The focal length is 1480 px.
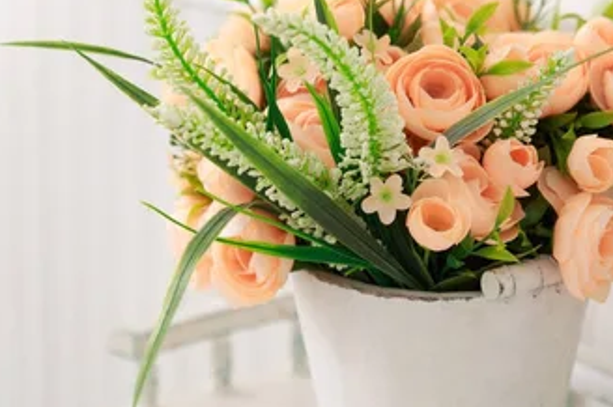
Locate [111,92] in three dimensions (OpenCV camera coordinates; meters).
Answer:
(-0.22, -0.12, 1.64)

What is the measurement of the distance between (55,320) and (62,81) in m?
0.29

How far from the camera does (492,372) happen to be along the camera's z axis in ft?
2.90

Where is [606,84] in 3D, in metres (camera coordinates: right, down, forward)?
(0.18, -0.07, 0.86)

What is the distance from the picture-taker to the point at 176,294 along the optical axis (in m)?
0.82

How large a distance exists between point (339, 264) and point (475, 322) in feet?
0.29

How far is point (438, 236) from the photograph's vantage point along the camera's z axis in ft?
2.64

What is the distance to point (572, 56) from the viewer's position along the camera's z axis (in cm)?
82

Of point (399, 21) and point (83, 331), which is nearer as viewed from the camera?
point (399, 21)

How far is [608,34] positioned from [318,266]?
22cm

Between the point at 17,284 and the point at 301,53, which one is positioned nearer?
the point at 301,53

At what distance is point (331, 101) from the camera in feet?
2.86

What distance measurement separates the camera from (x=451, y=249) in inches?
33.8

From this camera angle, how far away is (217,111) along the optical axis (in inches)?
31.5

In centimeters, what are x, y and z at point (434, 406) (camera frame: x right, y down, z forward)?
(8, 12, 89)

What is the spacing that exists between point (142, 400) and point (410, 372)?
0.33 meters

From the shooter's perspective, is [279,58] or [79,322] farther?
[79,322]

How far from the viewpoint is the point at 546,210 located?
88cm

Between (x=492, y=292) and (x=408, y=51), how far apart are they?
16cm

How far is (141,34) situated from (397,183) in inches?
33.3

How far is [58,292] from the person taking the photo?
5.79 feet
